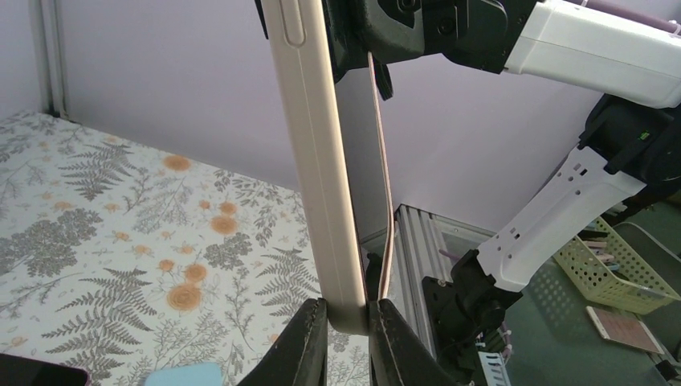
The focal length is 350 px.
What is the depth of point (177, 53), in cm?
61.5
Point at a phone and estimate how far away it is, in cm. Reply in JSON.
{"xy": [22, 367], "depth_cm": 32.7}
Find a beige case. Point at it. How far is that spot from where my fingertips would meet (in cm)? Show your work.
Where the fingertips would meet: at (348, 317), depth ≈ 9.5 cm
Beige case: at (294, 18), depth ≈ 6.8 cm
Ahead = object depth - fingertip depth = 6.8 - 9.5 = -2.7 cm
Right of the fingertips ≈ -1.1 cm
Down from the fingertips ≈ -6.8 cm
Straight-line distance = √(ahead² + right² + down²) = √((-2.7)² + (-1.1)² + (-6.8)²) = 7.4 cm
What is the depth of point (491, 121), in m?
0.691
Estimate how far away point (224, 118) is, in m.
0.686
